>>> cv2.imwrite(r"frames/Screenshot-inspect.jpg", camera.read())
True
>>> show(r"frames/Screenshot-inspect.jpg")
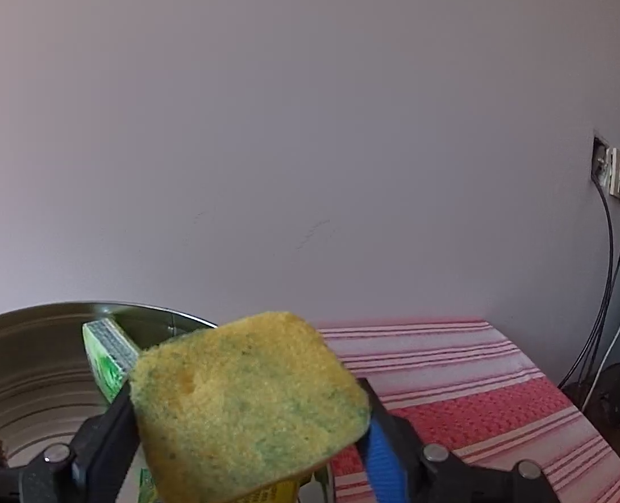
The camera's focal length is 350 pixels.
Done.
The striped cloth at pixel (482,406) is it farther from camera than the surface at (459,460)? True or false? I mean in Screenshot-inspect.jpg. True
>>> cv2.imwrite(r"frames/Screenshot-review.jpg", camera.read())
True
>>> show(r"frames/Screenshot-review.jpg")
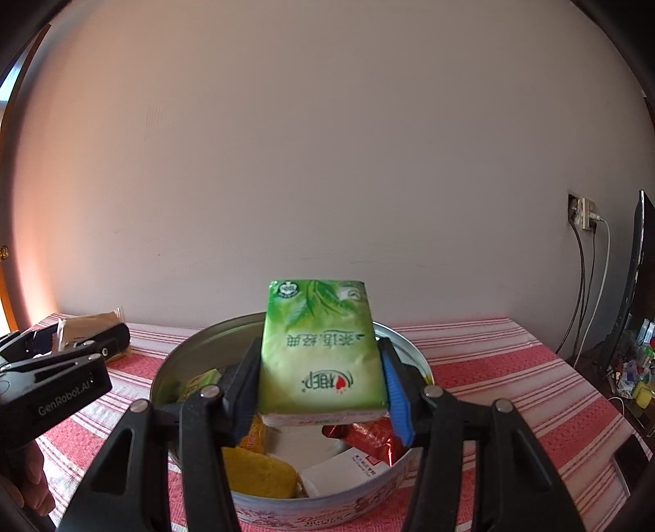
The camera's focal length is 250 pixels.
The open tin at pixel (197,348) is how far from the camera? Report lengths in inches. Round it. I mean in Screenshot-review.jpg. It's roughly 10 inches from the lens.
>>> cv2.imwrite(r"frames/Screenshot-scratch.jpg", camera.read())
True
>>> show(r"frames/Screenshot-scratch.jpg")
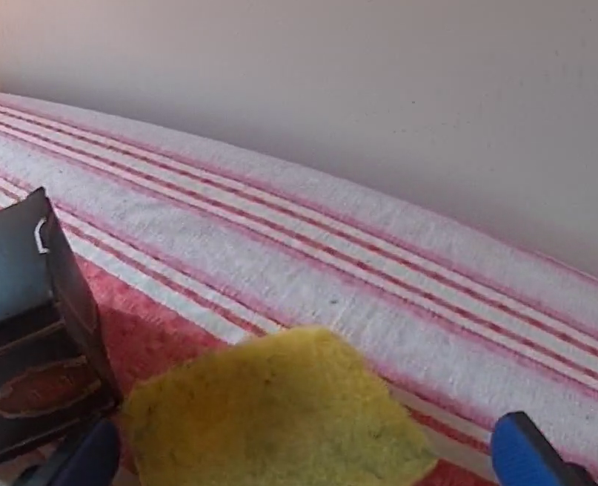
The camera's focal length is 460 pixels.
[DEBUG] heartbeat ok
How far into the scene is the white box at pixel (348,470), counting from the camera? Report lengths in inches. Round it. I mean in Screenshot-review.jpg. It's about 6 inches away.
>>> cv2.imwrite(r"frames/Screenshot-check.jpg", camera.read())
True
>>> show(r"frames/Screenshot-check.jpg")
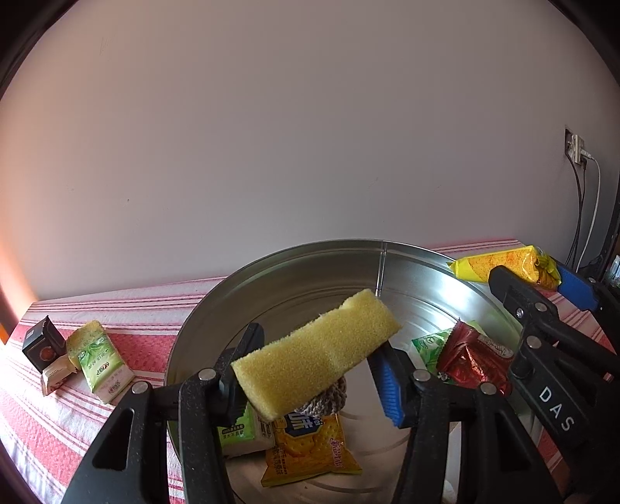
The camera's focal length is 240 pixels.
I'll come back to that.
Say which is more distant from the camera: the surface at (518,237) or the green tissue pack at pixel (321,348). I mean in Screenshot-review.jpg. I'd go with the surface at (518,237).
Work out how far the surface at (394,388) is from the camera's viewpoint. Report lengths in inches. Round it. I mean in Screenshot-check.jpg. Approximately 3 inches.
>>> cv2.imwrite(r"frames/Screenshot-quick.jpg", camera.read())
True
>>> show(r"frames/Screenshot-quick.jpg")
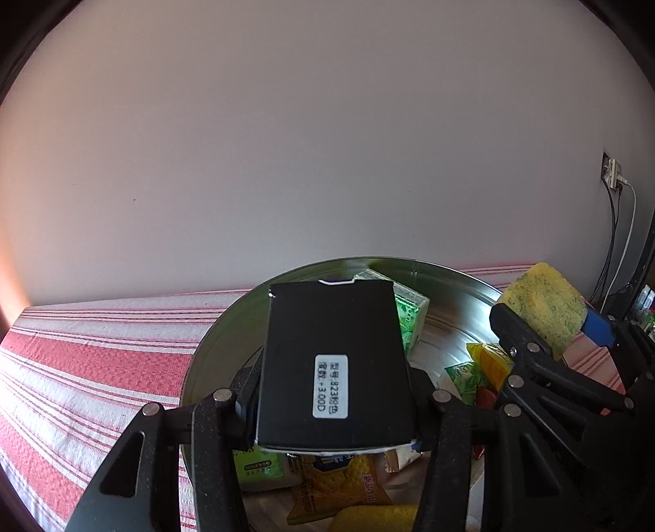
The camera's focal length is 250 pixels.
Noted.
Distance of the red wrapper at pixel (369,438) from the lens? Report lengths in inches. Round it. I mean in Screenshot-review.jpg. Estimated at 6 inches.
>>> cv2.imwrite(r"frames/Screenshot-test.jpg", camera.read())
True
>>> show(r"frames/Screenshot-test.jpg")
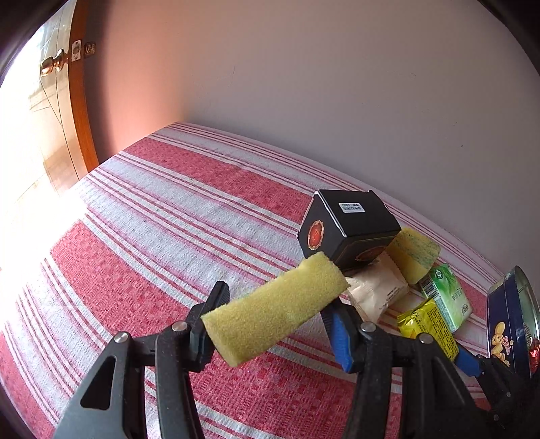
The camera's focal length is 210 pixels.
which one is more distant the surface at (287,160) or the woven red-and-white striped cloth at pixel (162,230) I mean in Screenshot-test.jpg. I'd go with the surface at (287,160).
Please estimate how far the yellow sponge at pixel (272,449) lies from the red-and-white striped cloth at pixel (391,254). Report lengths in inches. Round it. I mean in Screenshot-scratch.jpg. I get 4 inches.
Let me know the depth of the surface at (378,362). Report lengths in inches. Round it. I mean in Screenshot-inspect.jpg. 12 inches, roughly.
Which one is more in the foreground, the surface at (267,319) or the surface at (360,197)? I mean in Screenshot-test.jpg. Closer: the surface at (267,319)
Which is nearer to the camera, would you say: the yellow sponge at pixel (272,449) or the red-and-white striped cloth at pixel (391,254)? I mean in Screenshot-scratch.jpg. the yellow sponge
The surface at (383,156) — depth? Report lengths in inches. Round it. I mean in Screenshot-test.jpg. 10 inches or so.
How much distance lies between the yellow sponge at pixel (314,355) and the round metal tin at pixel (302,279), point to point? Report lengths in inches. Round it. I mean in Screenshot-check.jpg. Best guess: 6 inches.
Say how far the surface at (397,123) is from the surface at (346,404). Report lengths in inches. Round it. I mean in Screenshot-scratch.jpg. ~5 inches
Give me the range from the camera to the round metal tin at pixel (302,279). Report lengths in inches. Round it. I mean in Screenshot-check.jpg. The camera is 10 inches from the round metal tin at pixel (302,279).
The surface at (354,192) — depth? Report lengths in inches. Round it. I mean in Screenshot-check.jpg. About 11 inches from the camera.
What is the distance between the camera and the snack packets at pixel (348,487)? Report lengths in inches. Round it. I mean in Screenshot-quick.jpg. I'd say 4 inches.
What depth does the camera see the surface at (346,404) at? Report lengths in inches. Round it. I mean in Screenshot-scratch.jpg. It's about 4 inches away.
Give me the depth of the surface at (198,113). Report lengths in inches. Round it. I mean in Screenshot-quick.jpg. The camera is 8 inches from the surface at (198,113).
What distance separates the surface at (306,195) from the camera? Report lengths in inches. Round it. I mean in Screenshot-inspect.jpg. I'd say 12 inches.
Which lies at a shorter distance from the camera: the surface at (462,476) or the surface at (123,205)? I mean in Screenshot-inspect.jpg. The surface at (462,476).
